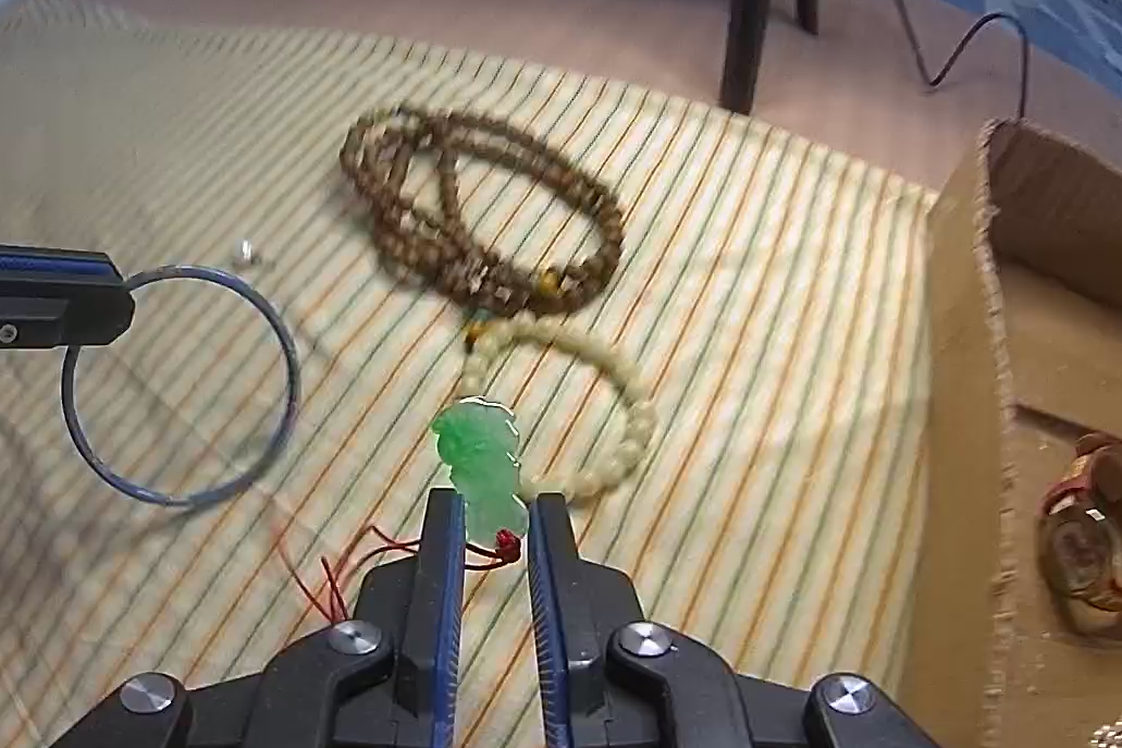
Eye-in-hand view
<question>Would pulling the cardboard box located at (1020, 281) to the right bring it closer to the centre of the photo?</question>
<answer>No.</answer>
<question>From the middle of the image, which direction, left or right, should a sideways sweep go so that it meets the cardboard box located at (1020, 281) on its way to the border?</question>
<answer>Right.</answer>
